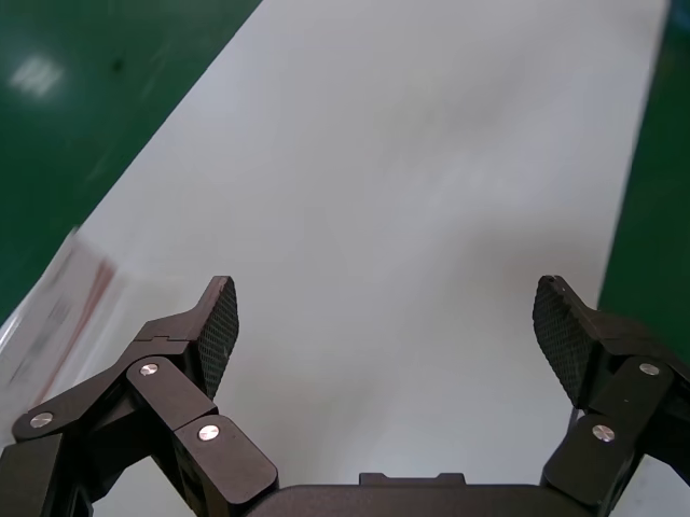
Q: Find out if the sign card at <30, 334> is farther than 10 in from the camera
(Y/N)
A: Y
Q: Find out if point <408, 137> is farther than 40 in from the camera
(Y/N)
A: N
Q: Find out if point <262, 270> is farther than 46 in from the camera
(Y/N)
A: N
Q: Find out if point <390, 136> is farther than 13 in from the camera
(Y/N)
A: Y
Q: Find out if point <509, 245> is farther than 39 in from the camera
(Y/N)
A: N
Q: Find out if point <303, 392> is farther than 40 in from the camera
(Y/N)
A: N
